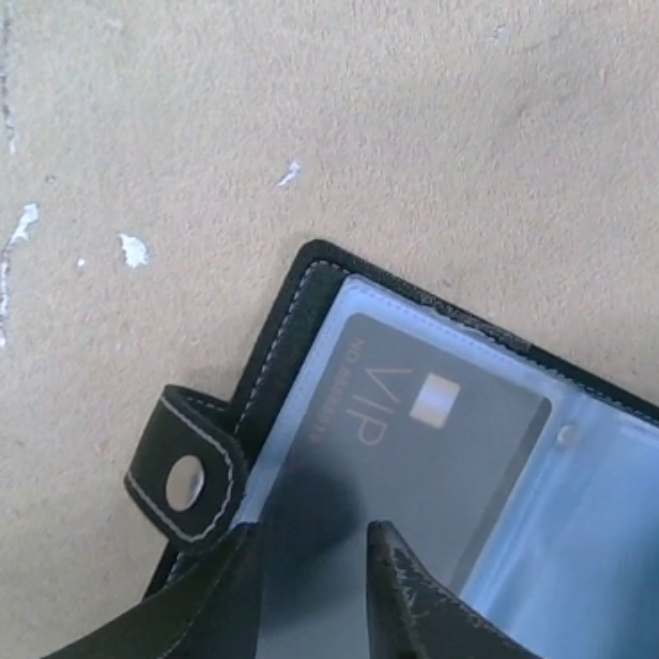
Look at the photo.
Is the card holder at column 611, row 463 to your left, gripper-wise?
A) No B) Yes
A
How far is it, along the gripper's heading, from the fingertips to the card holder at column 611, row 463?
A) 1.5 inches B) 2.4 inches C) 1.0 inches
C
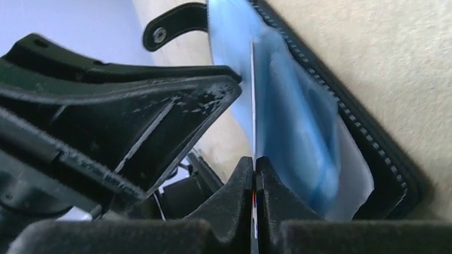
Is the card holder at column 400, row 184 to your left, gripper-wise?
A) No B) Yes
A
